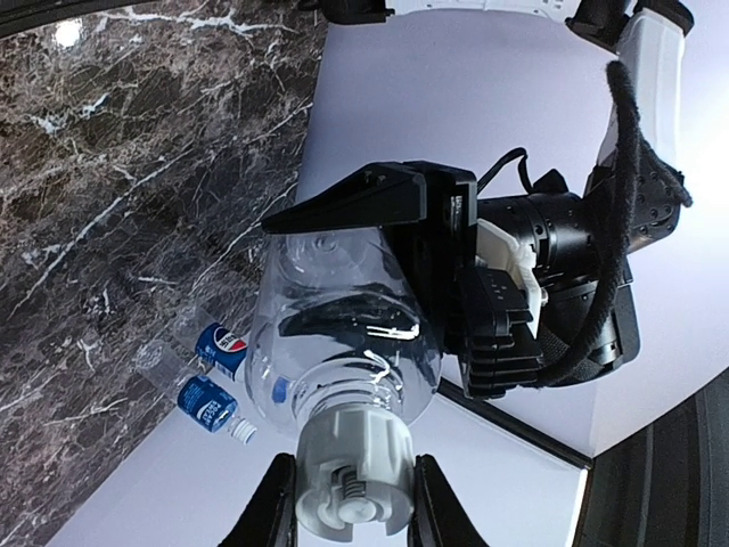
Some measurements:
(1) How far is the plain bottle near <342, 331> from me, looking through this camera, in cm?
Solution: Approximately 14.2 cm.
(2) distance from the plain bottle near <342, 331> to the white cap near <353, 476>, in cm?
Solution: Approximately 6.4 cm.
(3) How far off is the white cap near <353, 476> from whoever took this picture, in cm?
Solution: Approximately 8.4 cm.
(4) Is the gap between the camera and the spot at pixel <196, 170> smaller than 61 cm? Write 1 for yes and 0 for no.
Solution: 1
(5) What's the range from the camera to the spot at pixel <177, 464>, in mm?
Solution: Approximately 652 mm.
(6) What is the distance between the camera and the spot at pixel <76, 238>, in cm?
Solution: Approximately 32.1 cm.
